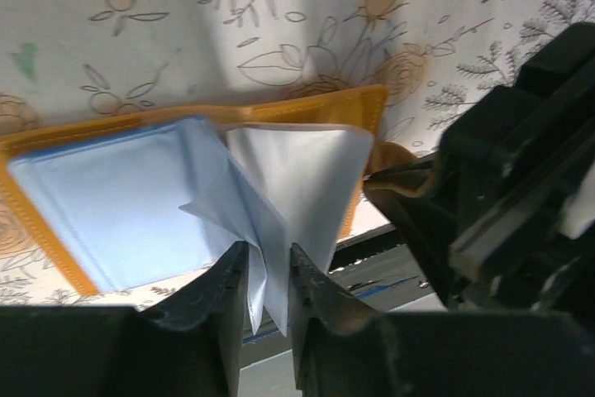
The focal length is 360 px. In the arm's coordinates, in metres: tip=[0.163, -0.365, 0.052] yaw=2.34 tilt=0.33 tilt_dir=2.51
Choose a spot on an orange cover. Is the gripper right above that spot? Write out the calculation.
Orange cover: pixel (350, 107)
Spot straight below the gripper: (265, 247)
Error right in the image ≈ 0.048 m
Error up in the image ≈ 0.040 m
Image right, in the arm's axes = (cos(yaw), sin(yaw)) = (cos(2.34), sin(2.34)) = (-0.696, 0.718)
Image up, in the arm's axes = (-sin(yaw), cos(yaw)) = (-0.718, -0.696)
Move = error right * image right + error up * image up = 0.048 * (-0.696, 0.718) + 0.040 * (-0.718, -0.696) = (-0.062, 0.007) m
Goal = tip + move = (0.163, -0.365) + (-0.062, 0.007) = (0.101, -0.358) m
Length of the move = sqrt((-0.062)^2 + 0.007^2) = 0.062 m
Lined up (within 0.02 m)? 0.062 >= 0.02, so no
